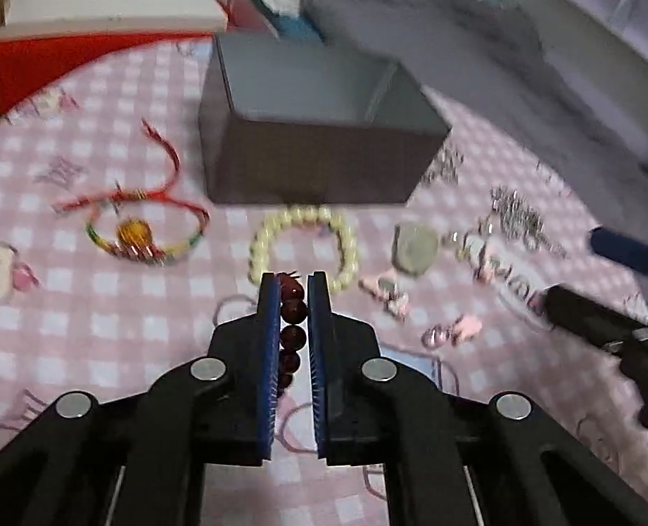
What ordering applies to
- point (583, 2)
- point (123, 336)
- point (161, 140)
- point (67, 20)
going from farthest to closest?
1. point (583, 2)
2. point (67, 20)
3. point (161, 140)
4. point (123, 336)

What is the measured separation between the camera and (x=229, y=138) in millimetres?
212

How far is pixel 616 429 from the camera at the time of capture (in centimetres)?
24.0

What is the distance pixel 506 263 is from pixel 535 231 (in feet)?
0.212

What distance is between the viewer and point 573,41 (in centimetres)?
141.4

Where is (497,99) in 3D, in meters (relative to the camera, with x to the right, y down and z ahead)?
(0.452, -0.399, 0.997)

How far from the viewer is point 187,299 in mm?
207

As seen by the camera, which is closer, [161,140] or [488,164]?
[161,140]

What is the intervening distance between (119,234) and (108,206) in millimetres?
24

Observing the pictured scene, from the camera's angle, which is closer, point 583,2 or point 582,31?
point 583,2

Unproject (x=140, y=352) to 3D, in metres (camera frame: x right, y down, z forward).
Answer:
(-0.081, 0.043, 0.182)

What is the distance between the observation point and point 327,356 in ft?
0.289

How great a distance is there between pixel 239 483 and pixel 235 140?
16.4cm

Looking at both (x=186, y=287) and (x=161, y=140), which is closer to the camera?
(x=186, y=287)

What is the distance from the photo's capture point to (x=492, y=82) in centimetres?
106.4

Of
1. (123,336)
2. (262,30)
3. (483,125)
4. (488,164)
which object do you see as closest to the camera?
(123,336)

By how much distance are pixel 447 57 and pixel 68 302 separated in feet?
3.775

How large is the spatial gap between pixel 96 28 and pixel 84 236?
39.66 inches

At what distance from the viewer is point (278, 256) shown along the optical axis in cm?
24.3

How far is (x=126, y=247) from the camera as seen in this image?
0.206 metres

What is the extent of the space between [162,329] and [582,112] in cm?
140.2

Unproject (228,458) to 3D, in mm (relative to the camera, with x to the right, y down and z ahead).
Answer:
(-17, 37, 74)

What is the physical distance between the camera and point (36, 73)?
0.854 meters
